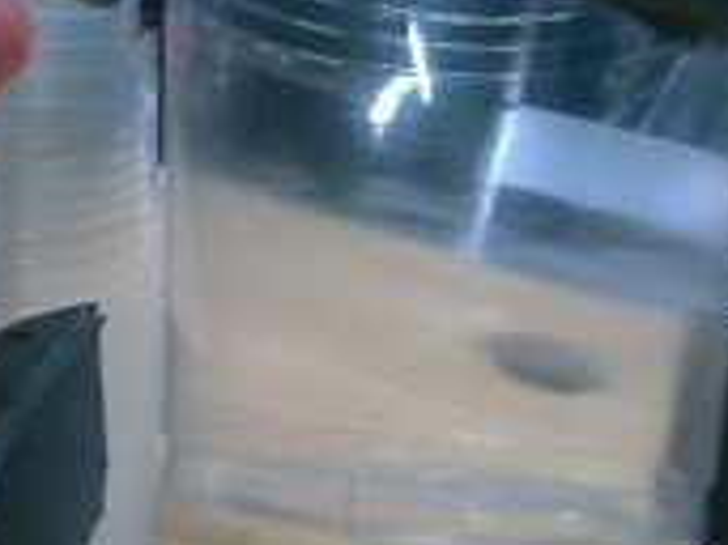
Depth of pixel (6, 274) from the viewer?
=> I'd estimate 17.7 cm.
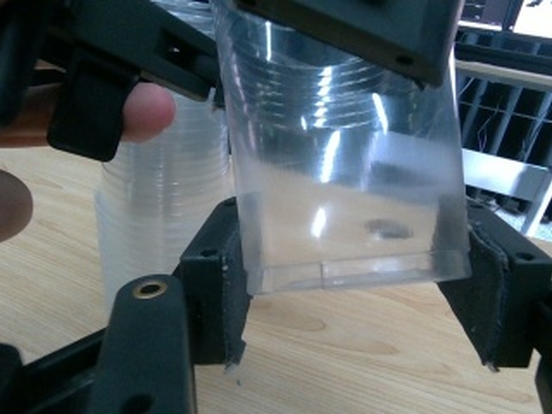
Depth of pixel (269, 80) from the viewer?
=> I'd estimate 8.0 cm.
